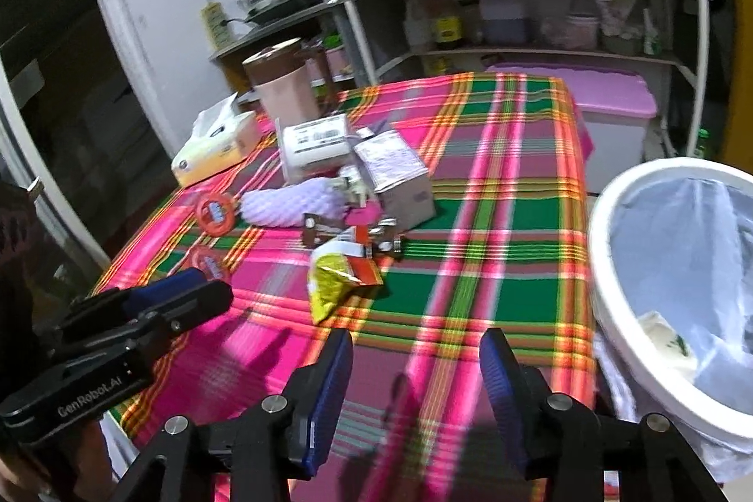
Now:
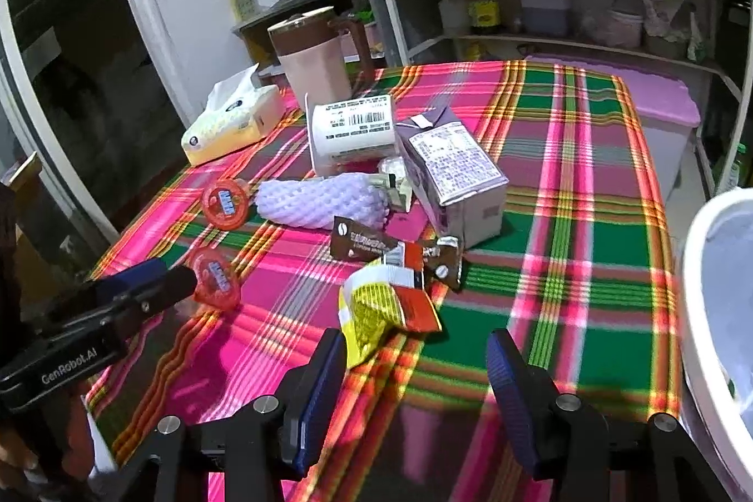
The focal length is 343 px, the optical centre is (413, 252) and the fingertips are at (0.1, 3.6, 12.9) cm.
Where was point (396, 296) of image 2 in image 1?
[346, 262]
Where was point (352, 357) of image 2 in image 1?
[316, 315]
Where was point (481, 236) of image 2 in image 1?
[418, 219]
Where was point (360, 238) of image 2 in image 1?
[323, 228]
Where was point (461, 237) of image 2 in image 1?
[399, 218]
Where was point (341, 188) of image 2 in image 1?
[307, 191]
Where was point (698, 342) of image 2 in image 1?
[601, 282]
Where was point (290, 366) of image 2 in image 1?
[271, 329]
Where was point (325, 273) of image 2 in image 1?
[298, 259]
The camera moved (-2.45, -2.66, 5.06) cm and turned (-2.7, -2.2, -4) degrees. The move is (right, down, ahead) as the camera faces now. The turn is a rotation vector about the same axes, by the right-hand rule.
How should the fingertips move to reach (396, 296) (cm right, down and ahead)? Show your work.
Match in image 1: (346, 262)
Lens distortion: small
Corrected for the turn = (346, 262) rotated by (2.7, 2.2, 4) degrees = (360, 242)
Shift in y = 242 - 296 = -54 px
Pixels from centre = 242 - 252 = -10 px
Depth = (focal length · move down - pixels from centre · move ahead) / shift = (343 · (-2.66) - (-10) · 5.06) / (-54) = (-912.38 - (-50.6)) / (-54) = -861.78 / (-54) = 16.0 cm
Right of the camera = (x - centre x) · depth / focal length = (396 - 413) · 16.0 / 343 = -0.8 cm
Down from the camera = (y - centre y) · depth / focal length = (296 - 252) · 16.0 / 343 = 2.1 cm
Offset = (right, down, depth) - fingertips = (-0.8, 2.1, 16.0) - (0.1, 3.6, 12.9) = (-0.9, -1.5, 3.1) cm
If I closed now, would that point be between the fingertips? no
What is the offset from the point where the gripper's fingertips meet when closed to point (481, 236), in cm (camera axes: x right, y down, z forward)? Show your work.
Match in image 1: (418, 219)
Lens distortion: small
Corrected for the turn = (418, 219) rotated by (2.7, 2.2, 4) degrees = (434, 203)
Shift in x = 434 - 481 = -47 px
Pixels from centre = 434 - 413 = 21 px
Depth = (focal length · move right - pixels from centre · move ahead) / shift = (343 · (-2.45) - 21 · 5.06) / (-47) = (-840.35 - 106.26) / (-47) = -946.61 / (-47) = 20.1 cm
Right of the camera = (x - centre x) · depth / focal length = (481 - 413) · 20.1 / 343 = 4.0 cm
Down from the camera = (y - centre y) · depth / focal length = (236 - 252) · 20.1 / 343 = -0.9 cm
Offset = (right, down, depth) - fingertips = (4.0, -0.9, 20.1) - (0.1, 3.6, 12.9) = (3.9, -4.5, 7.2) cm
If I closed now, would that point be between the fingertips? no
